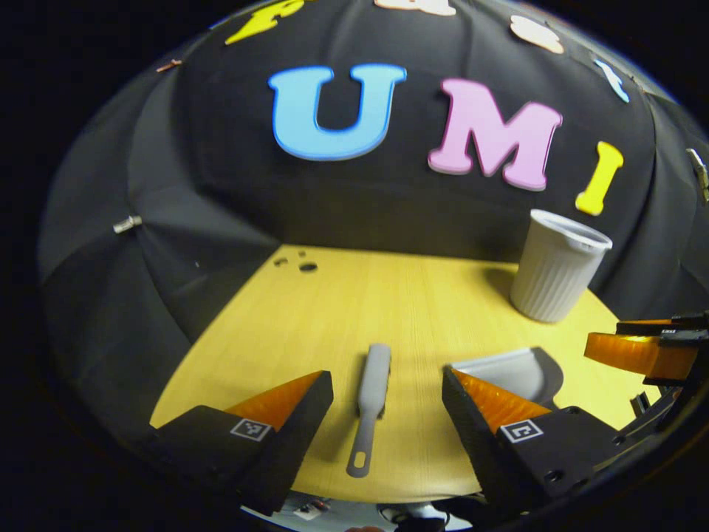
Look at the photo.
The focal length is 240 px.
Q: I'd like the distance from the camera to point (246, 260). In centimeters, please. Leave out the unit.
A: 79
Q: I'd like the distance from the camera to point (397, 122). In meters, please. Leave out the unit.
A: 0.44
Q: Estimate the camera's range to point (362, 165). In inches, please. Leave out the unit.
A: 21
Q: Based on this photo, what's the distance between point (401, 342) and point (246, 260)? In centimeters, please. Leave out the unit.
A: 63
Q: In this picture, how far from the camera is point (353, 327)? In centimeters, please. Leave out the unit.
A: 49
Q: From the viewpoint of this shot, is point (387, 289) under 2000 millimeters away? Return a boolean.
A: true
